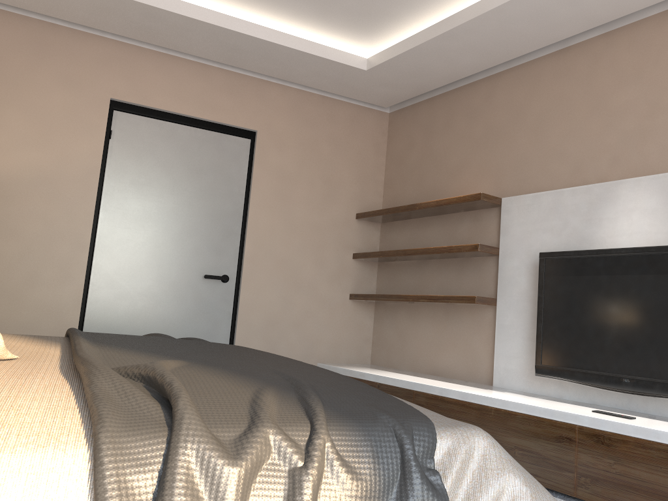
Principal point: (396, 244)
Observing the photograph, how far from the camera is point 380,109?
486cm

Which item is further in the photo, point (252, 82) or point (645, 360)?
point (252, 82)

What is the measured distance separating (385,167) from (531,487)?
3954mm

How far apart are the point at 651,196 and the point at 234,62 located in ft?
9.63

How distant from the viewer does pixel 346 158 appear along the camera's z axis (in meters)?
4.66

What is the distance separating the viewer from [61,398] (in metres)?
0.90

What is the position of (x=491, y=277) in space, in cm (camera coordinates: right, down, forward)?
(62, 21, 376)

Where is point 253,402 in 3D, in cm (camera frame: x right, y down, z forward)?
(-24, 26, 96)

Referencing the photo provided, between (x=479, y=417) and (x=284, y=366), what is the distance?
1.96 meters

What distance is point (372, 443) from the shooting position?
94cm

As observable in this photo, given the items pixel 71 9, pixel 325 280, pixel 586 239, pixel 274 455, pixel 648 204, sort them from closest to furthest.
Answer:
pixel 274 455
pixel 648 204
pixel 586 239
pixel 71 9
pixel 325 280

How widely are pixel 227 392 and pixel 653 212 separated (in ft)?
8.33

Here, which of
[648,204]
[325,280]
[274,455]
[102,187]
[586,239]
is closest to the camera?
[274,455]

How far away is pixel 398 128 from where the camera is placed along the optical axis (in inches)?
188

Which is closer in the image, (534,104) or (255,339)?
(534,104)

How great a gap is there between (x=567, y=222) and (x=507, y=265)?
0.49 meters

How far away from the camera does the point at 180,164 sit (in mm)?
4083

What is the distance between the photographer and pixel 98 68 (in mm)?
3823

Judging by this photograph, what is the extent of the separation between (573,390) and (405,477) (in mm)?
2439

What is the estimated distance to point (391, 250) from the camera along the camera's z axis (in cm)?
462

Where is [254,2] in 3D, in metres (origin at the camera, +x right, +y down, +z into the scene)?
(-0.91, -1.53, 3.64)

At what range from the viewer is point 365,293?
15.3 ft

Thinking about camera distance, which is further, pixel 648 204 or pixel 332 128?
pixel 332 128
